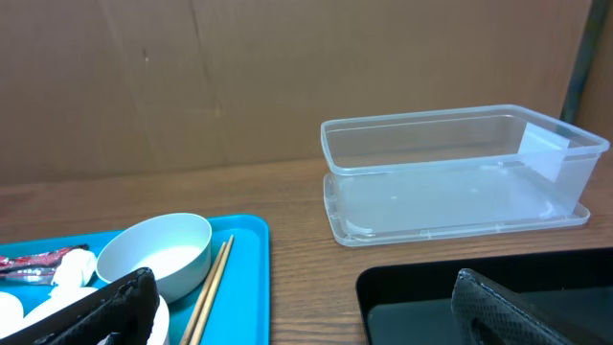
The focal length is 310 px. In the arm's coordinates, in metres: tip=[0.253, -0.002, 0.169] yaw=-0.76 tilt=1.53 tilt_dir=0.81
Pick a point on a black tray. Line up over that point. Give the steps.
Black tray: at (562, 279)
Spot straight below the gripper: below the picture
Error right in the picture ≈ 0.232 m
Error up in the picture ≈ 0.149 m
Picture right, in the arm's axes = (cos(yaw), sin(yaw)) = (cos(-0.76), sin(-0.76)) = (0.725, -0.689)
Picture up, in the arm's axes = (-sin(yaw), cos(yaw)) = (0.689, 0.725)
Move = error right · picture right + error up · picture up = 0.232 · (0.725, -0.689) + 0.149 · (0.689, 0.725) = (0.271, -0.052) m
Goal = tip + move = (0.253, -0.002) + (0.271, -0.052) = (0.524, -0.054) m
Length of the move = √(0.271² + (-0.052)²) = 0.276 m
Already lined up (within 0.02 m)? 0.276 ≥ 0.02, so no
